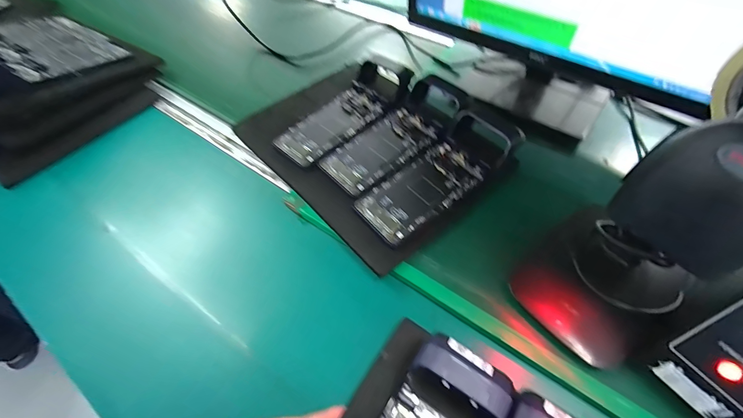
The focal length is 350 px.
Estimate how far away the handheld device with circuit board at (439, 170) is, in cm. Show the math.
Endpoints: (373, 230), (503, 119)
Physical span ≈ 20.4 cm
Apparent span = √((503 − 373)² + (230 − 119)²) = 171 px
Distance from the camera = focal length × physical span / apparent span = 350 × 20.4 / 171 = 41.8 cm
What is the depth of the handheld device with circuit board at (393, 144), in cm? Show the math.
Endpoints: (338, 183), (456, 87)
Physical span ≈ 20.2 cm
Apparent span = √((456 − 338)² + (183 − 87)²) = 152 px
Distance from the camera = focal length × physical span / apparent span = 350 × 20.2 / 152 = 46.5 cm
